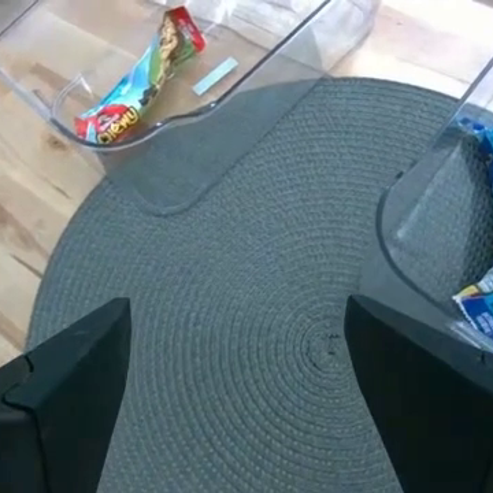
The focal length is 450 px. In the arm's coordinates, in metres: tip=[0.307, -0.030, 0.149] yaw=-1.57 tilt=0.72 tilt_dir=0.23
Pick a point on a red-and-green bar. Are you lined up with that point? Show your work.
Red-and-green bar: pixel (134, 88)
Where the gripper would land, going straight down: (278, 367)
Offset right in the image ≈ -0.087 m
Offset up in the image ≈ 0.187 m
Image right, in the arm's axes = (cos(yaw), sin(yaw)) = (cos(-1.57), sin(-1.57)) = (0.001, -1.000)
Image up, in the arm's axes = (-sin(yaw), cos(yaw)) = (1.000, 0.001)
Move = offset right × image right + offset up × image up = -0.087 × (0.001, -1.000) + 0.187 × (1.000, 0.001) = (0.187, 0.087) m
Target = tip + move = (0.307, -0.030) + (0.187, 0.087) = (0.494, 0.057) m
Length of the move = √(0.187² + 0.087²) = 0.206 m
Lined up (within 0.02 m)? 0.206 ≥ 0.02, so no
